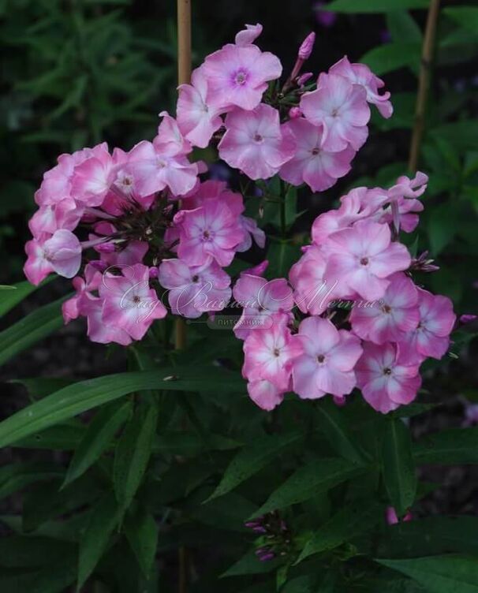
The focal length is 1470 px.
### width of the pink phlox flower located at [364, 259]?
34 millimeters

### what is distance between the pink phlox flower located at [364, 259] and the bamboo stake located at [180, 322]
135 millimeters

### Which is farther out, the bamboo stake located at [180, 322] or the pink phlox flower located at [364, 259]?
The bamboo stake

